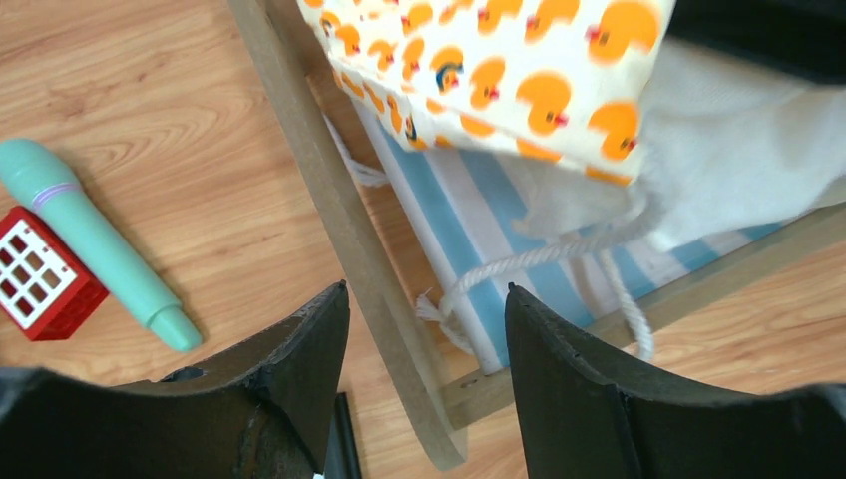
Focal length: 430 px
If objects in the photo were listed from top to bottom, which of the turquoise pen located at column 39, row 180 or the red block located at column 54, row 293 would come later? Format: JSON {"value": "the red block"}
Turn the image a quarter turn anticlockwise: which of the turquoise pen located at column 39, row 180 or the red block located at column 54, row 293 is then nearer the right-hand edge? Format: JSON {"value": "the red block"}
